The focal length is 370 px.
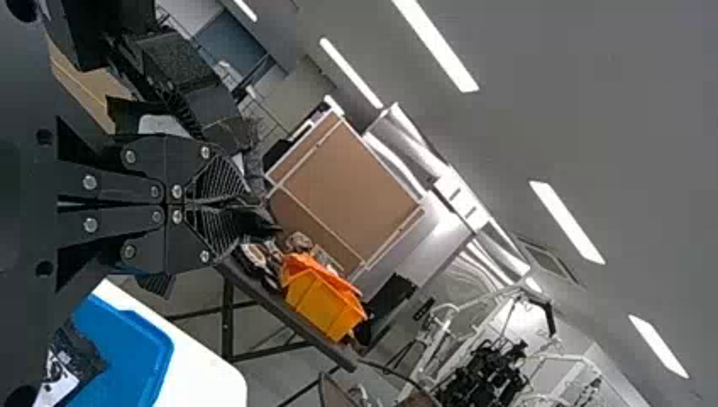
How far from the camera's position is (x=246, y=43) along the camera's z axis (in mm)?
6119

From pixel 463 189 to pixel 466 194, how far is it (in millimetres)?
87

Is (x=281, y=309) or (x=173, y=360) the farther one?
(x=281, y=309)

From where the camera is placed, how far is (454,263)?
5139 mm

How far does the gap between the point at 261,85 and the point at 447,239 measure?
4.020 metres

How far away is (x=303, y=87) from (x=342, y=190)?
2.843m

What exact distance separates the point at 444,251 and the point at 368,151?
2223 millimetres

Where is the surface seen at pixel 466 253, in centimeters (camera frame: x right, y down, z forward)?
(143.3, 72.0, 513.9)

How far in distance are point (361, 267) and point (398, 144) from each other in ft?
5.010

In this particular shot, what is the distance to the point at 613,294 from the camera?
12.725ft

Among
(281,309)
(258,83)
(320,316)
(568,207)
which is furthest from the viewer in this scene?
(258,83)

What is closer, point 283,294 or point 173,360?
point 173,360

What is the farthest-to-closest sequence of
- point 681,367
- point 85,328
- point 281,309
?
point 681,367, point 281,309, point 85,328

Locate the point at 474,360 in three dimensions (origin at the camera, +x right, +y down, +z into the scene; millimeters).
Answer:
(825, 1178, 2721)

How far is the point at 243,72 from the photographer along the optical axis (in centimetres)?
619.4

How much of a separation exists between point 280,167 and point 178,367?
285.1 centimetres

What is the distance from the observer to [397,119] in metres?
4.266

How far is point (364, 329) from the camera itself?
487.2 centimetres

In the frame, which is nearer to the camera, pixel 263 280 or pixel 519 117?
pixel 263 280

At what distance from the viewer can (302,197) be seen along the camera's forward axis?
3.441m

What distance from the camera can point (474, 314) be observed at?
4.833 metres

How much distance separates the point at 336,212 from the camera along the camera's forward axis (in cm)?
356.2

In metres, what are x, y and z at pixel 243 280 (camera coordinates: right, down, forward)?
(-0.401, 0.260, 1.215)
